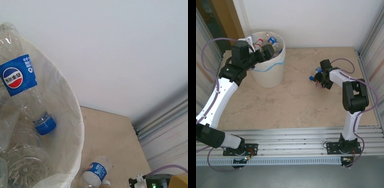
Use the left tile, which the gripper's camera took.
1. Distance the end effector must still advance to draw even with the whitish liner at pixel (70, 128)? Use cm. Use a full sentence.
Ignoring sideways offset, the whitish liner at pixel (70, 128) is ahead of the fingertips along the gripper's pointing direction by 15 centimeters.
